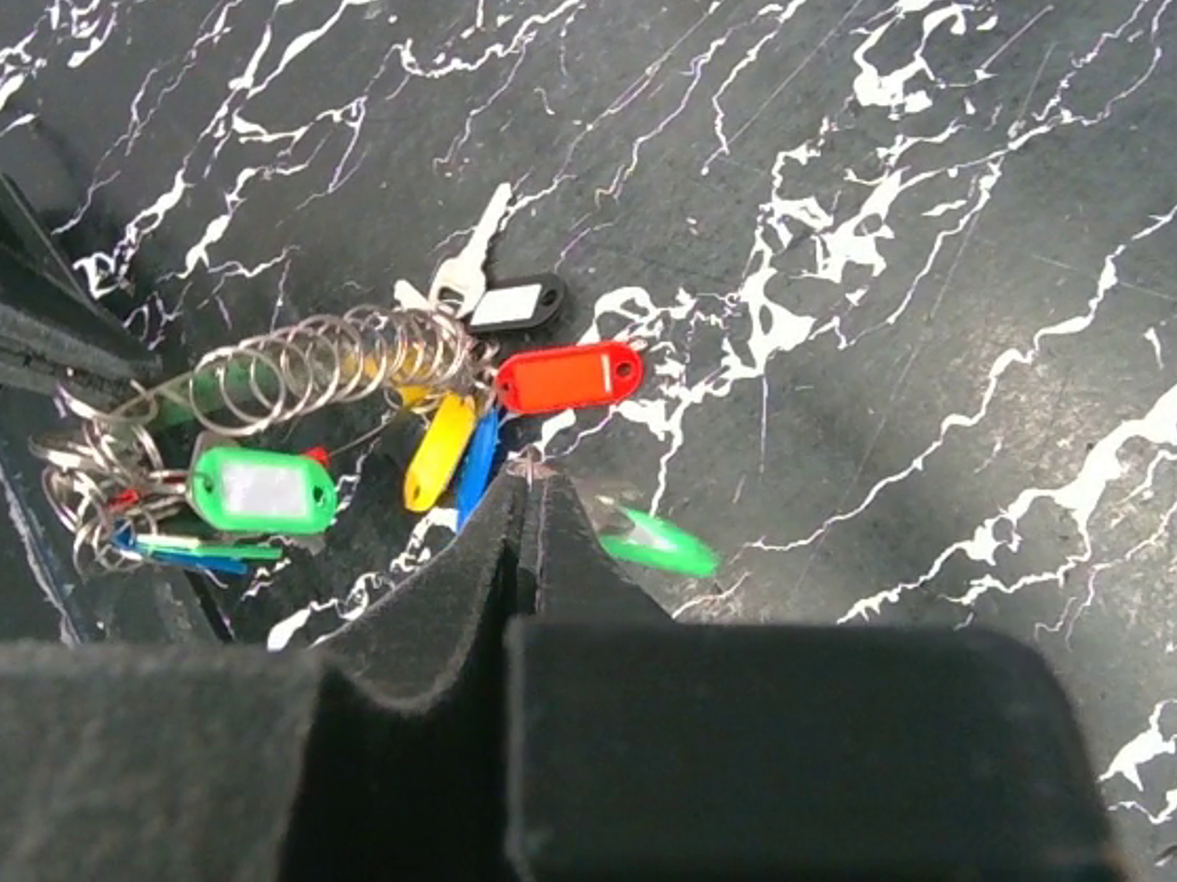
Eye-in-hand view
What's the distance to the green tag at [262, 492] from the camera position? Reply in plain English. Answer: Looks like 23.1cm.
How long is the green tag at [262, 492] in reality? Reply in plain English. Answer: 3.7cm.
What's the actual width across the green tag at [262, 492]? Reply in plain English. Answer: Close to 2.0cm.
